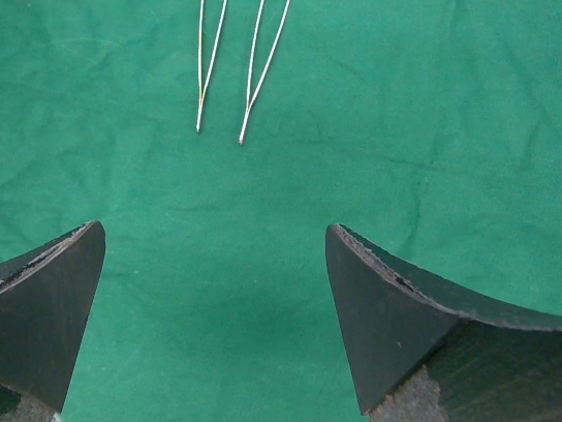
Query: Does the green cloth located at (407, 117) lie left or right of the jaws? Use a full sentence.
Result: Horizontally, the green cloth located at (407, 117) is offset from the gripper to the right.
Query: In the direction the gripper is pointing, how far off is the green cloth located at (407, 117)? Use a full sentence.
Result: Counting only the direction the gripper points, the green cloth located at (407, 117) is ahead of the jaw tips by 16.0 cm.
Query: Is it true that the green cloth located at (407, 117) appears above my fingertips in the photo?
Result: Yes.
